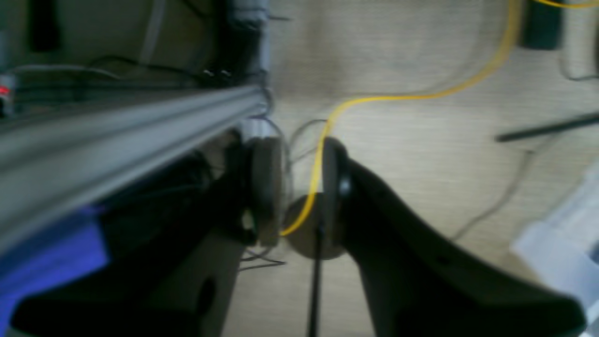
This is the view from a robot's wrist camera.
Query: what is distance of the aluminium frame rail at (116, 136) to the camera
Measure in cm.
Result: 19.8 cm
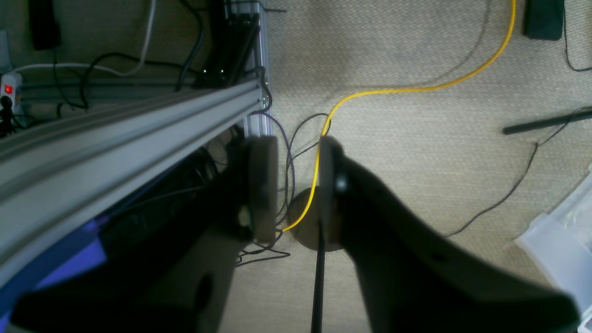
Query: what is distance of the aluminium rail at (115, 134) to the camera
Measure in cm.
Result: 20.8 cm
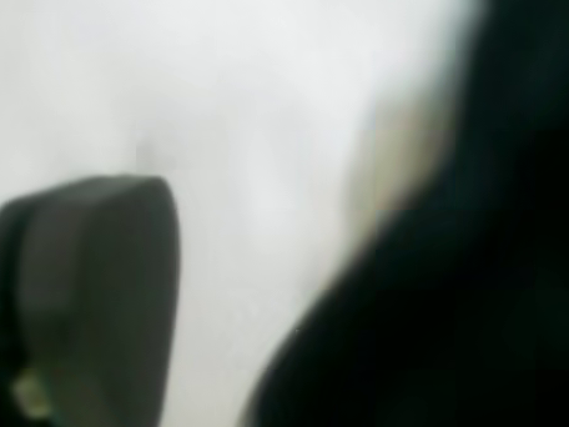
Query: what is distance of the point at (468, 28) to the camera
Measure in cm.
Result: 19.2 cm
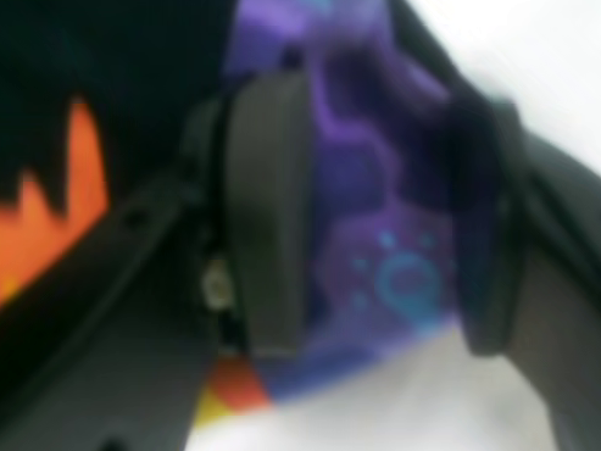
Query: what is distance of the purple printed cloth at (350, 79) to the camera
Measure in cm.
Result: 11.9 cm
